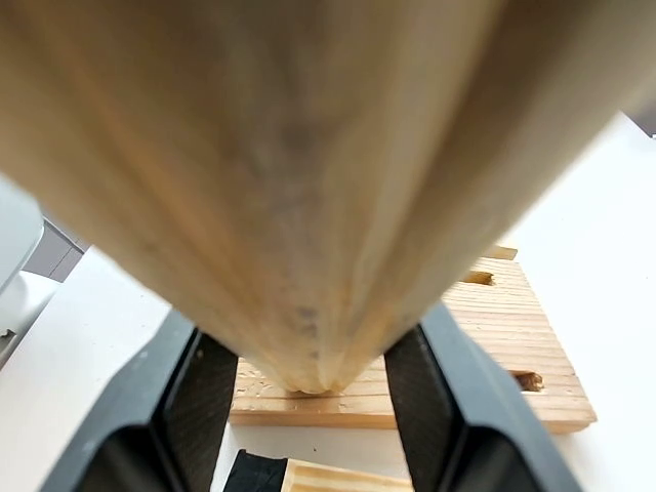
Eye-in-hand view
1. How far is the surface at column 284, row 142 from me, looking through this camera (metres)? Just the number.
0.039
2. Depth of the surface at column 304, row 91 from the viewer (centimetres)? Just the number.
3.6
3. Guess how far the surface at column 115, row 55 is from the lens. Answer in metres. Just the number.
0.035
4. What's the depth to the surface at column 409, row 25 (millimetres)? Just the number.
33
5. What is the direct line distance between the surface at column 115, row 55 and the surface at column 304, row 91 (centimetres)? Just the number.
2.2
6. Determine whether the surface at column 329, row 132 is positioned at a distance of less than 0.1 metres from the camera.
yes
